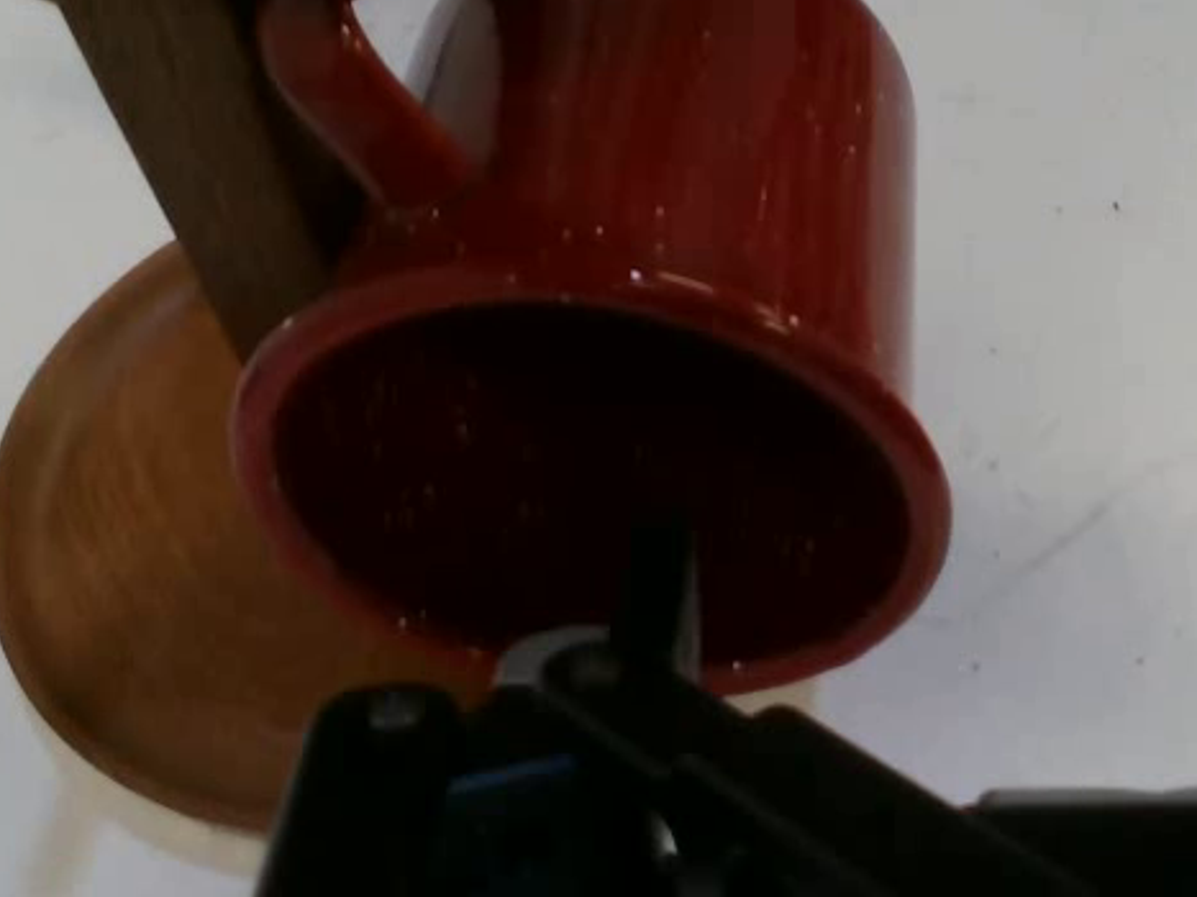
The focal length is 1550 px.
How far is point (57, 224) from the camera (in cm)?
36.5
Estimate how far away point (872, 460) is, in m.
0.222
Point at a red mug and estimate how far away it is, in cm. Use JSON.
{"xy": [619, 296], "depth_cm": 18.3}
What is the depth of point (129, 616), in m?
0.281
